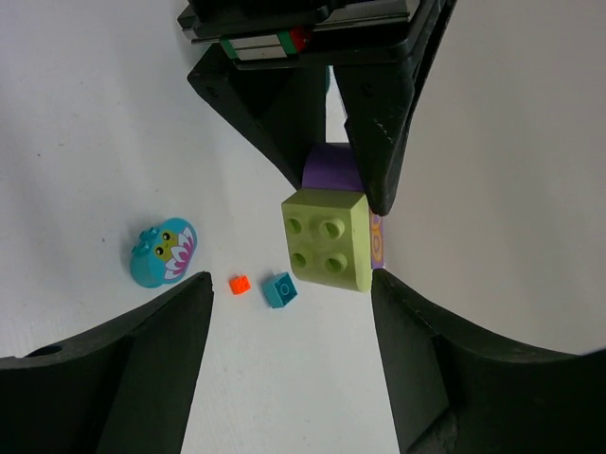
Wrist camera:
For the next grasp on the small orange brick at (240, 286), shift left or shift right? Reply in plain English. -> Relative to my fingers, the small orange brick at (240, 286) is on my left.
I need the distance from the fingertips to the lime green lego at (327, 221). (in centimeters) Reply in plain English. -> The Euclidean distance from the gripper fingertips to the lime green lego at (327, 221) is 2.6cm.
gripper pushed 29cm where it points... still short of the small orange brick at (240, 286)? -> Nope
